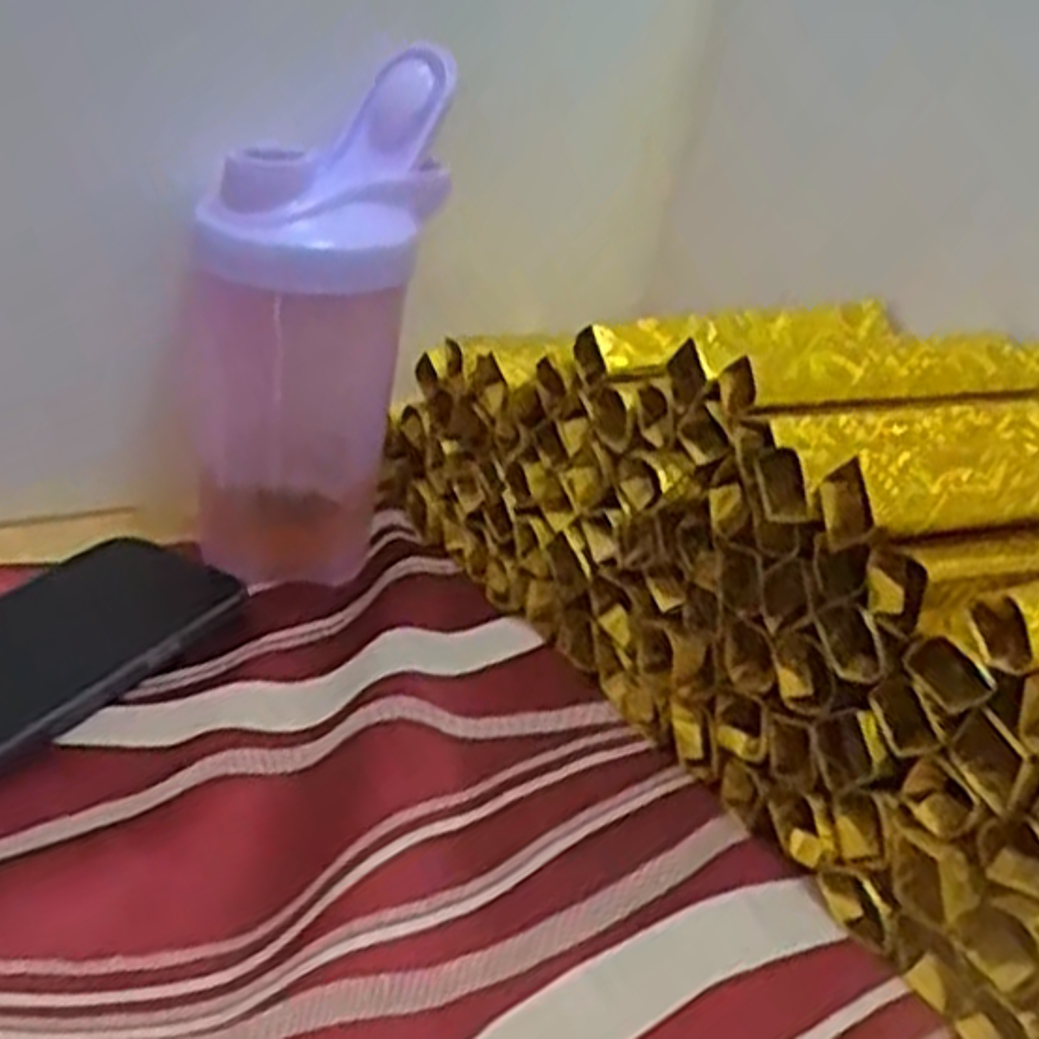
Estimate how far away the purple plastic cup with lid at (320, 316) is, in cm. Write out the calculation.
Endpoints: (395, 56), (271, 584)
Physical size ≈ 21.8 cm
Size in pixels = √((395 − 271)² + (584 − 56)²) = 542 px
Focal length ≈ 1300 px
Distance = focal length × physical size ÷ size in pixels = 1300 × 21.8 ÷ 542 = 52.3 cm
